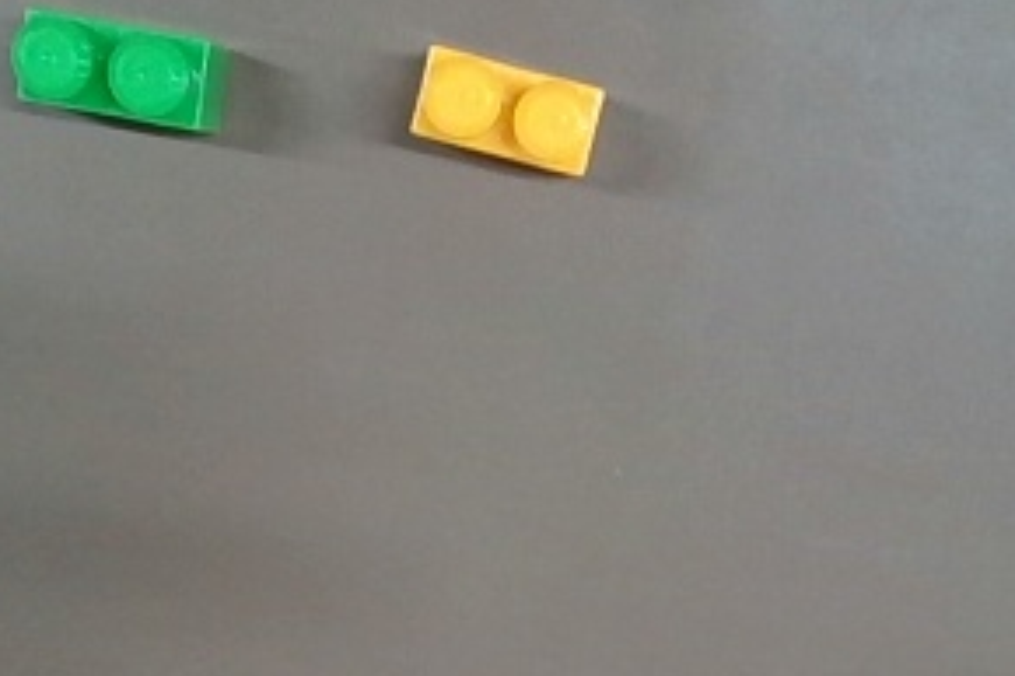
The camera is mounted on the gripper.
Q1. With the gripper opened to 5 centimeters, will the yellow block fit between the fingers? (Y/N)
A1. Y.

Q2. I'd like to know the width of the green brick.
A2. Looks like 3 centimeters.

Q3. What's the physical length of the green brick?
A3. I'd put the green brick at 7 centimeters.

